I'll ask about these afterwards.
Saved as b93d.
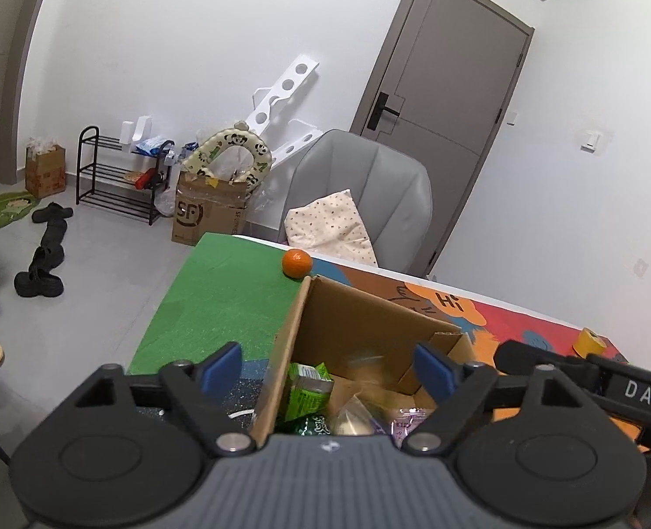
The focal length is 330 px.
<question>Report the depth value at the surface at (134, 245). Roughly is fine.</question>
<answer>About 154 cm.</answer>
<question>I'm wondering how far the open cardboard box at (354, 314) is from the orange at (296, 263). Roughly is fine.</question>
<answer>About 18 cm.</answer>
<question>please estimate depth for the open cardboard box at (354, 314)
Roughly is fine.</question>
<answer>About 28 cm.</answer>
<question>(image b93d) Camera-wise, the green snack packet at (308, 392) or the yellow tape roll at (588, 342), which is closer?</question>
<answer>The green snack packet.</answer>
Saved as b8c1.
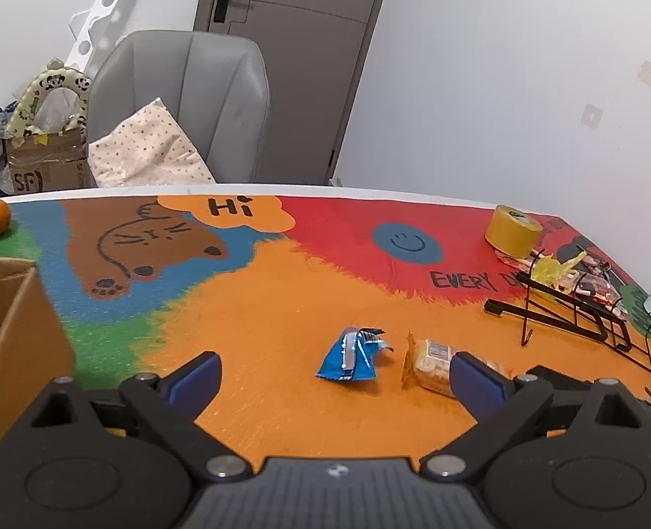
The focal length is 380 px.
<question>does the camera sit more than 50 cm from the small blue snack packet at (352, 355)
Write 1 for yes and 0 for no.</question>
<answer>0</answer>
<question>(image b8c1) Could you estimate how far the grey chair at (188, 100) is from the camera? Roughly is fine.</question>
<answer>About 86 cm.</answer>
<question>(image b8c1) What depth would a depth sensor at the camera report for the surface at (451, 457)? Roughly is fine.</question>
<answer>About 6 cm.</answer>
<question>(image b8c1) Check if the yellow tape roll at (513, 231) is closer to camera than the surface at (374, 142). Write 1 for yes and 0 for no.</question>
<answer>1</answer>
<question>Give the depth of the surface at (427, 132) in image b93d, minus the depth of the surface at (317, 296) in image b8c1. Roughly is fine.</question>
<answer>143 cm.</answer>
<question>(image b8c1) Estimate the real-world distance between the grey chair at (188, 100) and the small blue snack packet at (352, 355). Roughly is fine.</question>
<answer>About 85 cm.</answer>
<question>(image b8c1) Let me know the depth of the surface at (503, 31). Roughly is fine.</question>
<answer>About 90 cm.</answer>
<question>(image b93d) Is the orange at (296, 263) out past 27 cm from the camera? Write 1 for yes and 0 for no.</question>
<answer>1</answer>
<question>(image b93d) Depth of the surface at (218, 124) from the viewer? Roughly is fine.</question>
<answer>About 168 cm.</answer>
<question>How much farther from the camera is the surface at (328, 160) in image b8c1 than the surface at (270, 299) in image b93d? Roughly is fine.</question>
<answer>167 cm.</answer>
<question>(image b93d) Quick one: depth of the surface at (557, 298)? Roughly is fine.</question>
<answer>About 107 cm.</answer>
